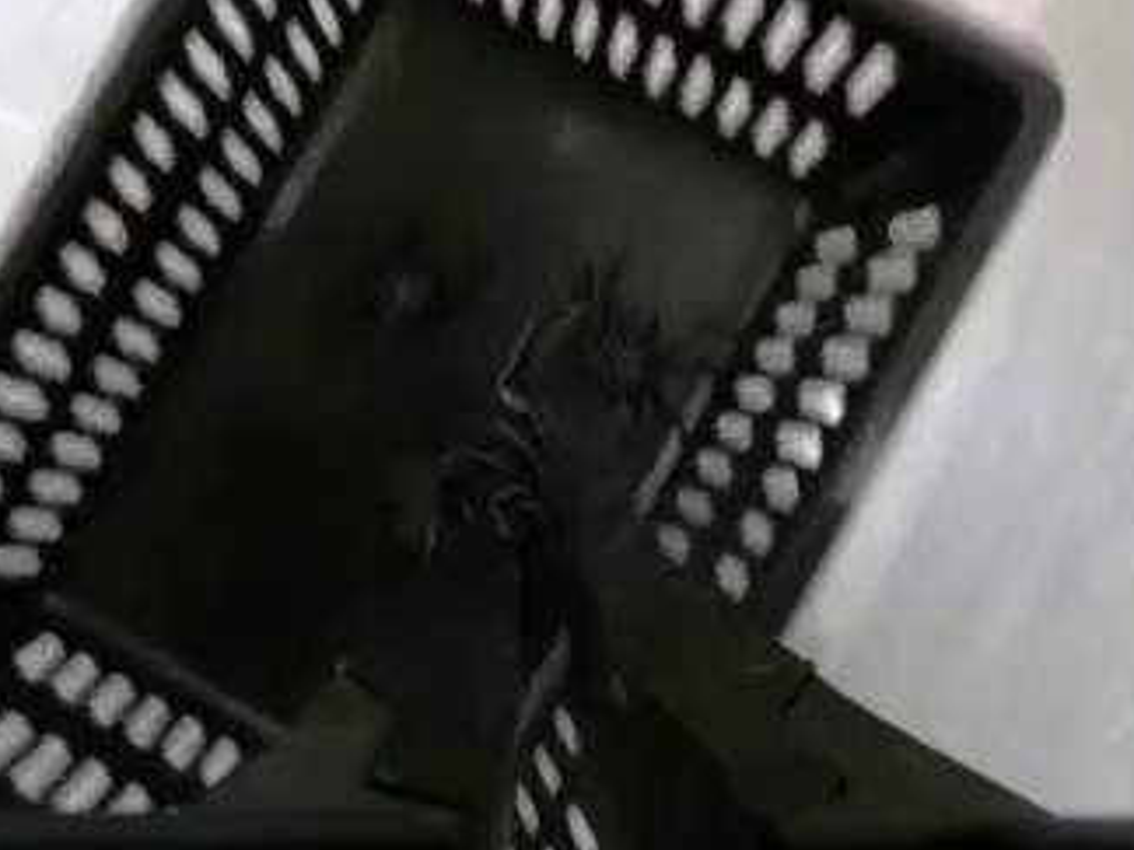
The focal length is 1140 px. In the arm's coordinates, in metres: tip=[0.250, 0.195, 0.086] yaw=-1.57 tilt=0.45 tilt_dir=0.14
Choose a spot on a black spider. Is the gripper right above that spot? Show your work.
Black spider: at (519, 425)
Spot straight below the gripper: (533, 541)
Error right in the image ≈ -0.003 m
Error up in the image ≈ 0.020 m
Image right, in the arm's axes = (cos(yaw), sin(yaw)) = (cos(-1.57), sin(-1.57)) = (0.001, -1.000)
Image up, in the arm's axes = (-sin(yaw), cos(yaw)) = (1.000, 0.001)
Move = error right × image right + error up × image up = -0.003 × (0.001, -1.000) + 0.020 × (1.000, 0.001) = (0.020, 0.003) m
Target = tip + move = (0.250, 0.195) + (0.020, 0.003) = (0.270, 0.198) m
Distance to move = √(0.020² + 0.003²) = 0.02022 m
Lined up (within 0.02 m)? 0.02022 ≥ 0.02, so no
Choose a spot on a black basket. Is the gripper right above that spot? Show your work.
Black basket: at (15, 491)
Spot straight below the gripper: (533, 541)
Error right in the image ≈ -0.080 m
Error up in the image ≈ 0.008 m
Image right, in the arm's axes = (cos(yaw), sin(yaw)) = (cos(-1.57), sin(-1.57)) = (0.001, -1.000)
Image up, in the arm's axes = (-sin(yaw), cos(yaw)) = (1.000, 0.001)
Move = error right × image right + error up × image up = -0.080 × (0.001, -1.000) + 0.008 × (1.000, 0.001) = (0.008, 0.080) m
Target = tip + move = (0.250, 0.195) + (0.008, 0.080) = (0.258, 0.275) m
Distance to move = √(0.008² + 0.080²) = 0.080 m
Lined up (within 0.02 m)? 0.080 ≥ 0.02, so no
